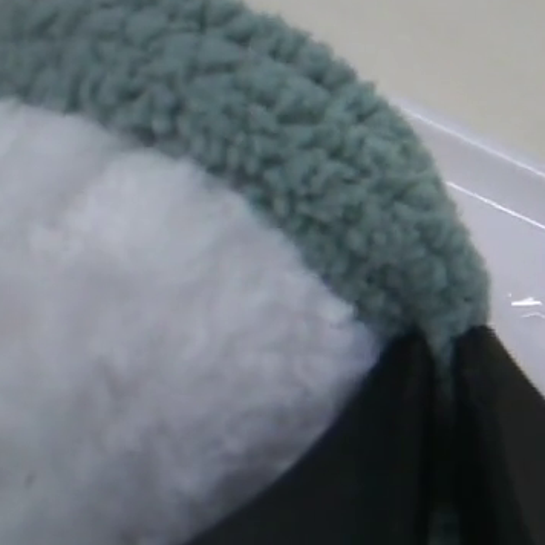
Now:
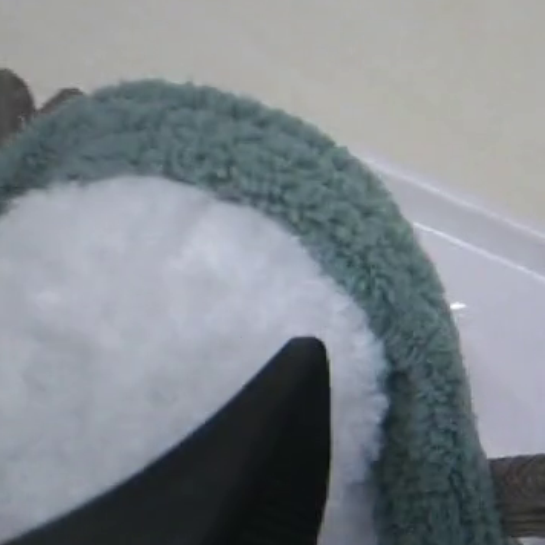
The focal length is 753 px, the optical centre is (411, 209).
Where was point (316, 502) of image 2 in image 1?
on the gripper
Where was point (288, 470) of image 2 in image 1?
on the gripper
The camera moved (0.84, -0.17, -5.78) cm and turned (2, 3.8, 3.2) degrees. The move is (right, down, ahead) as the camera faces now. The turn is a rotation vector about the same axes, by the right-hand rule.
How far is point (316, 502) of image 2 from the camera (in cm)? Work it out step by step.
In image 1: it moves with the camera, so can't triangulate
Estimated depth ~ 10.7 cm
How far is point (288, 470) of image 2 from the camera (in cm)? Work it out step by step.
In image 1: it moves with the camera, so can't triangulate
Estimated depth ~ 9.0 cm
